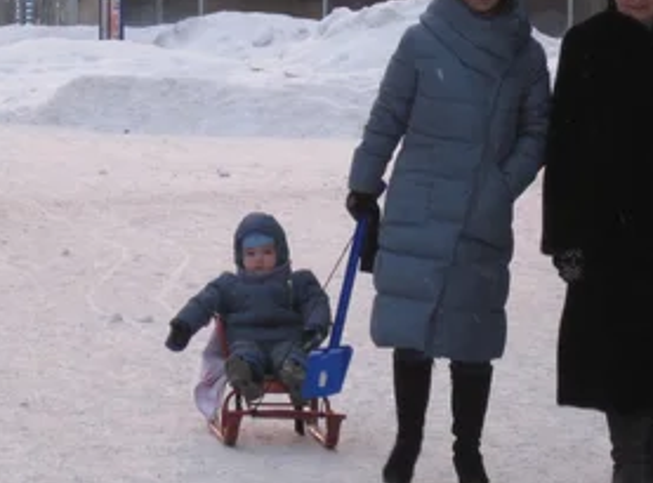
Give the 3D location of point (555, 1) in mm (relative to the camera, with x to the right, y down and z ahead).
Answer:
(3786, -3982, 47188)

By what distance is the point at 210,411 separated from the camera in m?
8.78

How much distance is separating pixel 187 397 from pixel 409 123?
2109 mm

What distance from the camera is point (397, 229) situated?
7826 mm

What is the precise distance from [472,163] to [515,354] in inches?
130

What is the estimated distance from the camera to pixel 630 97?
762 cm

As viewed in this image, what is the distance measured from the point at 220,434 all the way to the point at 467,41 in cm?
161

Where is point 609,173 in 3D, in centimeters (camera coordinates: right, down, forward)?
(76, -18, 762)

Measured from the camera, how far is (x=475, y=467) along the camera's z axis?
7.86m

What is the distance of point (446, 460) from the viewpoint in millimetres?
8517

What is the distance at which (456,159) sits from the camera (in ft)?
25.6

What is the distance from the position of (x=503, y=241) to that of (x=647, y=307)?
18.3 inches

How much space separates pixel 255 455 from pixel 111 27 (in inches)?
1224

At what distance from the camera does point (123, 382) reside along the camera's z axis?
997 cm

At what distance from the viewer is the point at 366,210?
7.85 metres

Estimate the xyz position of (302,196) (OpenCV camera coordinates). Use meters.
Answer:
(-0.15, -0.29, 18.57)

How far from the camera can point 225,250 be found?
1460 cm

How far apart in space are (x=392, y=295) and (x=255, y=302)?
945 millimetres
